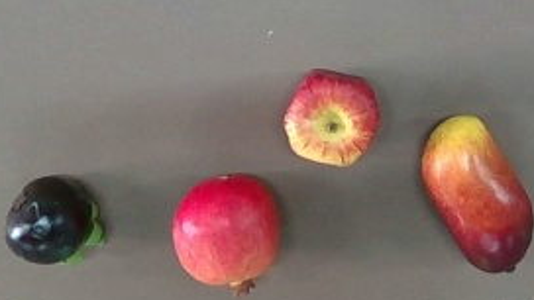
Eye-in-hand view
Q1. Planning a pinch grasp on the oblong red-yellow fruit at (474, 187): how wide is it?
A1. Something like 6 centimetres.

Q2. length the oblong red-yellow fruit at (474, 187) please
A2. About 12 centimetres, I think.

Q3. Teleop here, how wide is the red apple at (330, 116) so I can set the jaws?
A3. That'd be about 6 centimetres.

